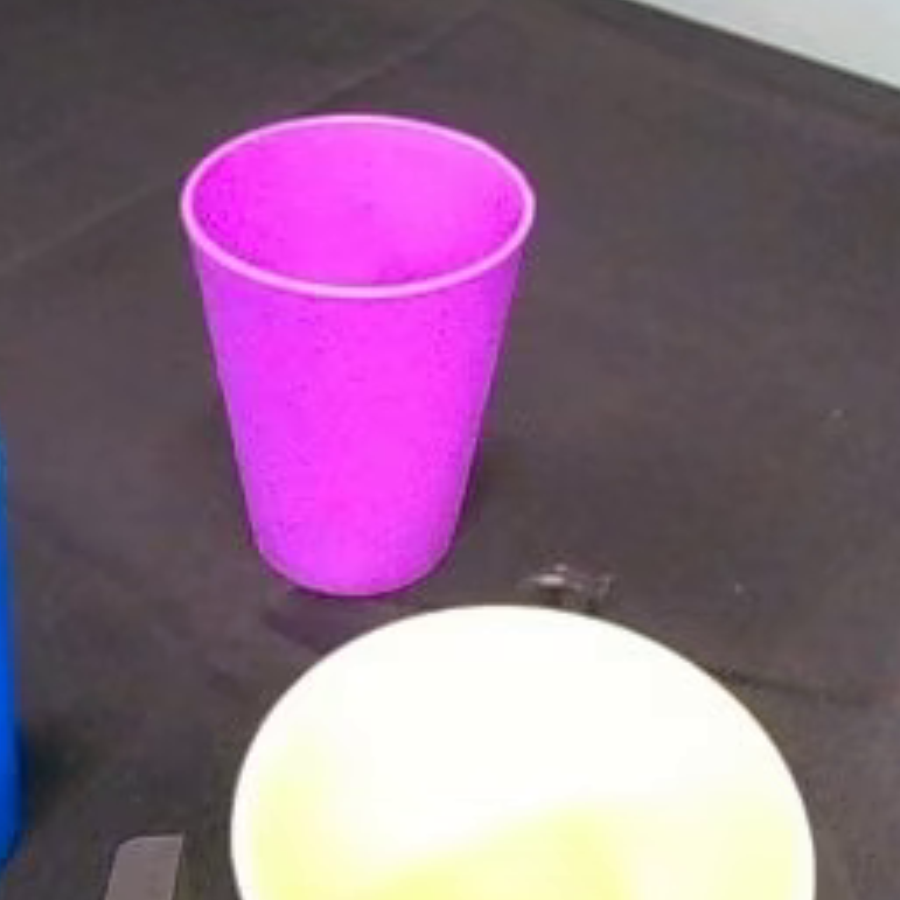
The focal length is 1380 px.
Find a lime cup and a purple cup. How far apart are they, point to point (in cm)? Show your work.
Lime cup: pixel (520, 807), depth ≈ 18.9 cm
Purple cup: pixel (355, 348), depth ≈ 23.5 cm
Difference across the image ≈ 7.2 cm
Depth difference = 23.5 − 18.9 = 4.6 cm
Straight-line distance = √(difference across the image² + depth difference²) = √(7.2² + 4.6²) = 8.5 cm
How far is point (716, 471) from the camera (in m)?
0.323
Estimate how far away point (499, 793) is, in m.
0.188
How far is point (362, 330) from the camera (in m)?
0.231
